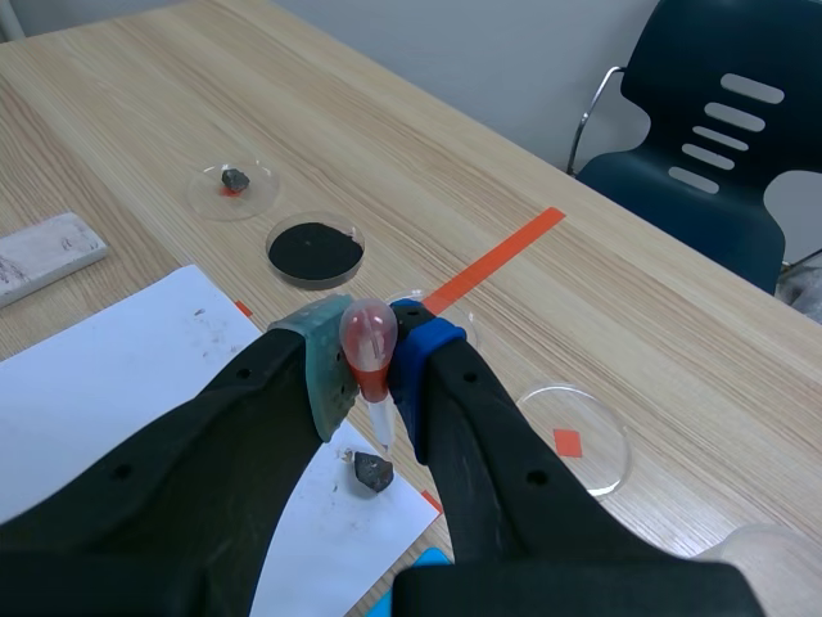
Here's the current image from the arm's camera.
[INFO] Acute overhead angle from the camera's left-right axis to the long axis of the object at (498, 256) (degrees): 44°
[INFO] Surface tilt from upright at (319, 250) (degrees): 85°
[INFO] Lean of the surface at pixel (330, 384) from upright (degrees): 13°
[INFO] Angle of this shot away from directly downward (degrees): 38°
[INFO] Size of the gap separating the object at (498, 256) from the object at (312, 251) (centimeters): 6.5 cm
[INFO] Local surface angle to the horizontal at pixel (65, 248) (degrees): 2°
